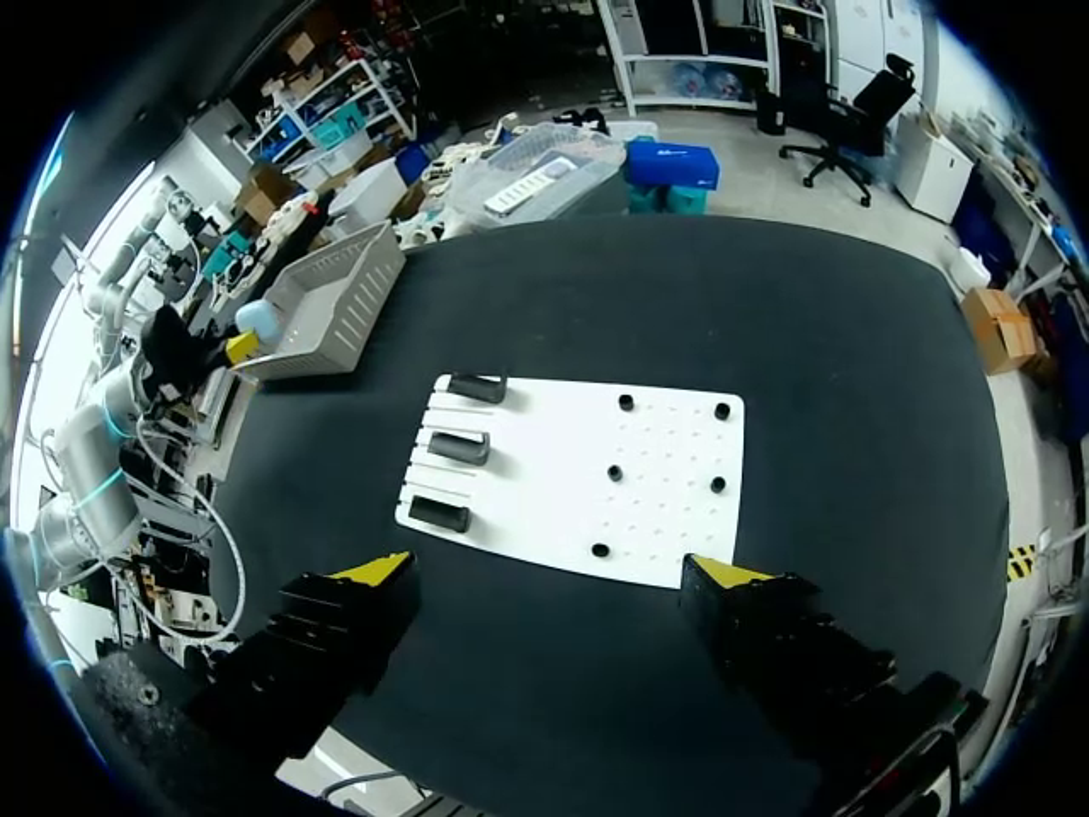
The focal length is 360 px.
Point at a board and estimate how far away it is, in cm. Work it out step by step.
Location: (579, 468)
Edge pixels: (561, 569), (580, 381)
Size in pixels = √((580 − 561)² + (569 − 381)²) = 189 px
True size ≈ 16.0 cm
Distance from the camera = focal length × true size ÷ size in pixels = 360 × 16.0 ÷ 189 = 30.5 cm
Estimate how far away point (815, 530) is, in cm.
21.9
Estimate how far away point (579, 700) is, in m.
0.222
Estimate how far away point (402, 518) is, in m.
0.318
